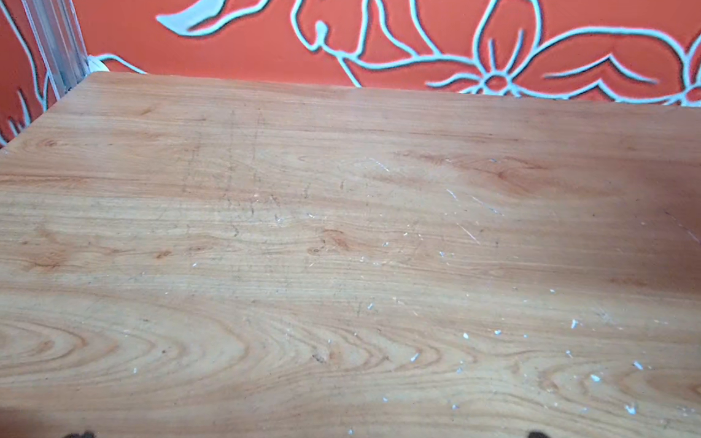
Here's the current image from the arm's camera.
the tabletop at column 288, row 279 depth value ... 24.9 centimetres
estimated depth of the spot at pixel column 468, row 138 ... 40.0 centimetres
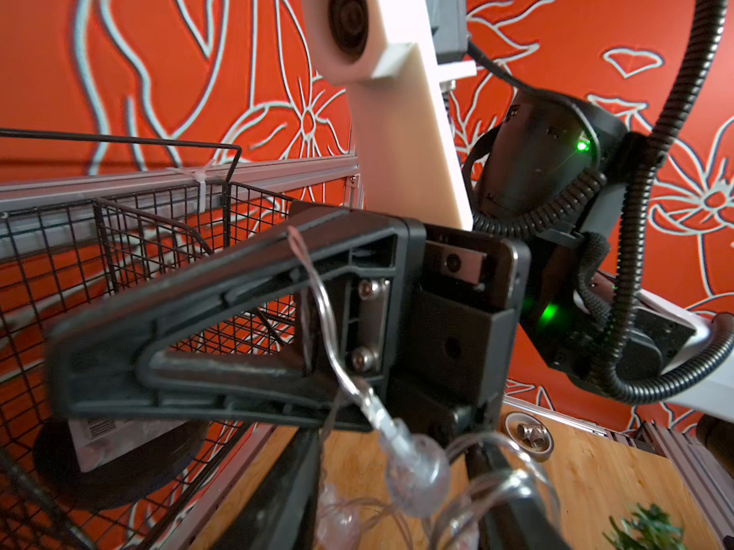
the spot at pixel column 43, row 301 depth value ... 23.1 centimetres
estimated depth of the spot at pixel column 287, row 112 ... 41.8 centimetres
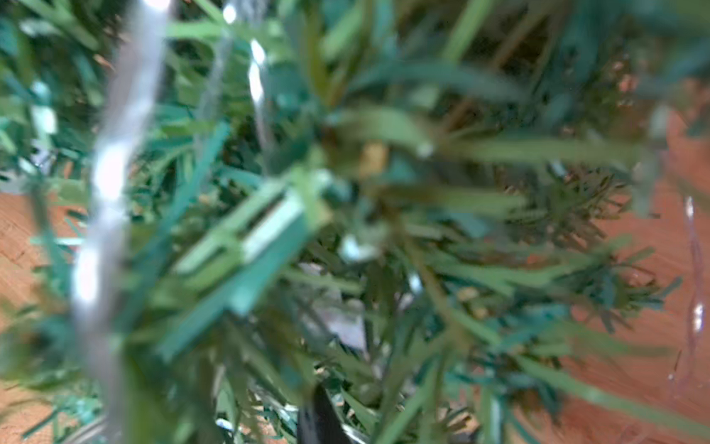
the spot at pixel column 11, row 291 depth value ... 38.5 centimetres
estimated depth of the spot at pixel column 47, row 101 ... 6.7 centimetres
